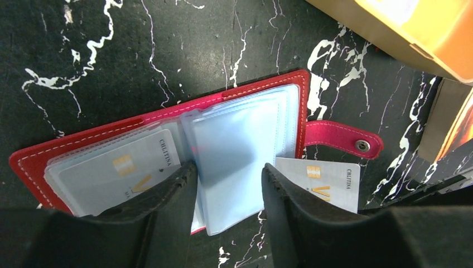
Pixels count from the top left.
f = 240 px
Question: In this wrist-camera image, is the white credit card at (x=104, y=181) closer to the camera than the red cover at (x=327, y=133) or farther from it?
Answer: closer

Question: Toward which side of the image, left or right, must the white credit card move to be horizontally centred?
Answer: right

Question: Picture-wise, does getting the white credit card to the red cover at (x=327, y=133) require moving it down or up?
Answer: up

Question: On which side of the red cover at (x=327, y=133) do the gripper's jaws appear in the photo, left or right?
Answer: left

